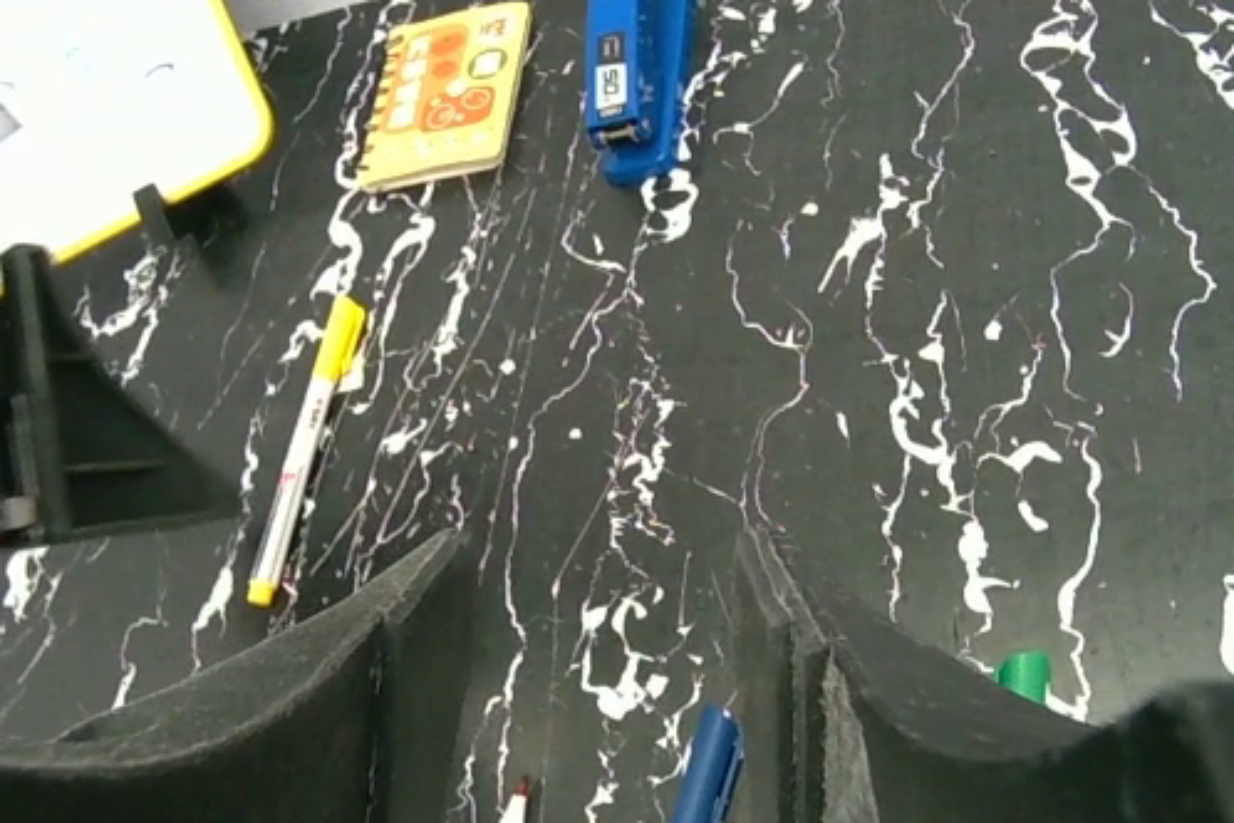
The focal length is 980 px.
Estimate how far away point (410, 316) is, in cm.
43.3
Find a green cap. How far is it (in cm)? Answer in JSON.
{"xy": [1027, 670], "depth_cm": 26.9}
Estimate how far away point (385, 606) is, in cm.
10.6
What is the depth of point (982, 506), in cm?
30.4
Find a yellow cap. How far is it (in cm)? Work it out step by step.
Position in the image: (343, 335)
Edges: (328, 378), (353, 302)
Span in pixels = sqrt((353 - 328)^2 + (378 - 302)^2) = 80 px
Real span: about 3.7 cm
Depth = focal length * real span / span in pixels = 980 * 3.7 / 80 = 45.3 cm
